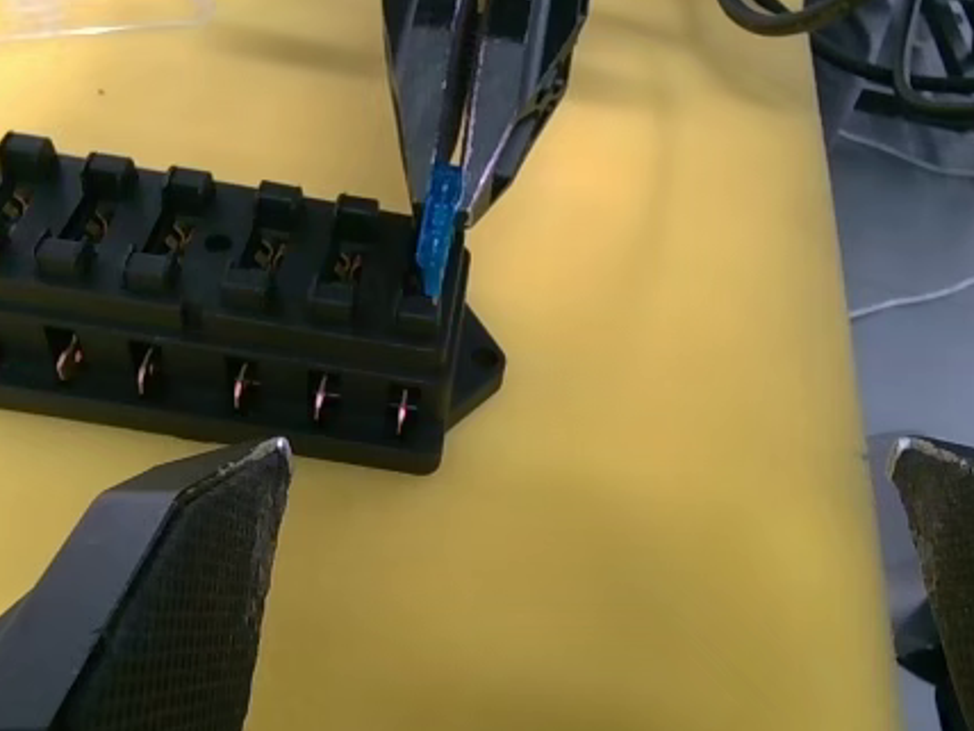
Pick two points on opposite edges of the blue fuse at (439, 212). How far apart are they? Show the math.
Real size ≈ 2.2 cm
Endpoints: (426, 293), (448, 165)
Size in pixels = sqrt((448 - 426)^2 + (293 - 165)^2) = 130 px
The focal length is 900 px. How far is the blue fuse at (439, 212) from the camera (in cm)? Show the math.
Distance from the camera = focal length * real size / size in pixels = 900 * 2.2 / 130 = 15.2 cm
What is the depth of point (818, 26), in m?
0.262
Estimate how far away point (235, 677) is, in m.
0.083
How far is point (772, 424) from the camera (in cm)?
20.6
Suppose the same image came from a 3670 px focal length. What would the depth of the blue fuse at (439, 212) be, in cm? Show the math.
Distance from the camera = focal length * real size / size in pixels = 3670 * 2.2 / 130 = 62.1 cm
